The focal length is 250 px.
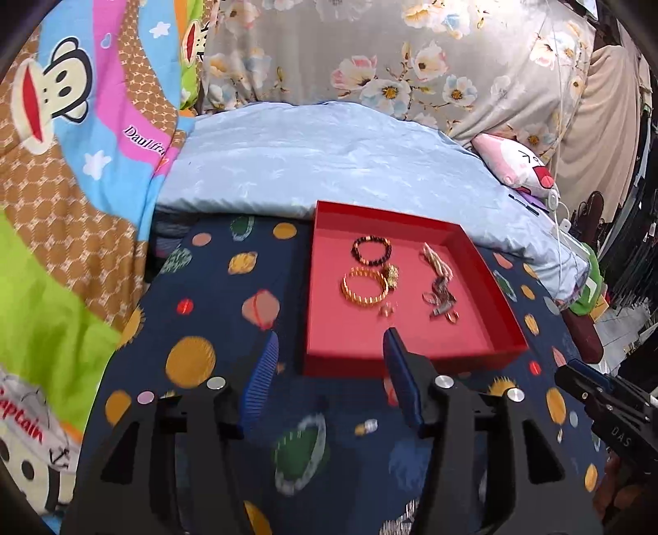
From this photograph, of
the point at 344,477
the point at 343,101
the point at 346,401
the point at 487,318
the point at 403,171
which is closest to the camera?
the point at 344,477

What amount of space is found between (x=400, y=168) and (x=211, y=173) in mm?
438

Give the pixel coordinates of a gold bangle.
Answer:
[364,299]

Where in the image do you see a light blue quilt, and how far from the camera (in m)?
(329, 164), 0.507 m

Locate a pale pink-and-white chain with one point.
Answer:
[435, 259]

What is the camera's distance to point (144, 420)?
5.1 centimetres

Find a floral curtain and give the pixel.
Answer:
(370, 49)

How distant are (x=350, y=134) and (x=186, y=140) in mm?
509

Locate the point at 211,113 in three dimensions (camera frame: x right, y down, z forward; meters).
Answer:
(-0.522, -0.682, 0.885)

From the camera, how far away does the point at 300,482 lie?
0.144 metres

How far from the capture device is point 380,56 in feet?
2.453

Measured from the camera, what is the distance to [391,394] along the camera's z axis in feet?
0.697

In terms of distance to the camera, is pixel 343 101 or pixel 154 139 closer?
pixel 154 139

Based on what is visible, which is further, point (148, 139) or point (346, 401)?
point (148, 139)

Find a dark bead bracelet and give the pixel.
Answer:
(356, 254)

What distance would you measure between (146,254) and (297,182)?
27.6cm

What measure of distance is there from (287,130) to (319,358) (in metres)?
0.692

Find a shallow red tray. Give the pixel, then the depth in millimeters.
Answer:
[350,333], 258 millimeters

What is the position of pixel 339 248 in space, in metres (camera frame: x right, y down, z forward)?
(0.015, -0.027, 0.361)

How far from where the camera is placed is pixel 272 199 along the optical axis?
0.369 meters

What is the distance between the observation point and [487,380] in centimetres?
22.9

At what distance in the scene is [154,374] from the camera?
0.183m

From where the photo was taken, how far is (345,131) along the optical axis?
77.7 centimetres
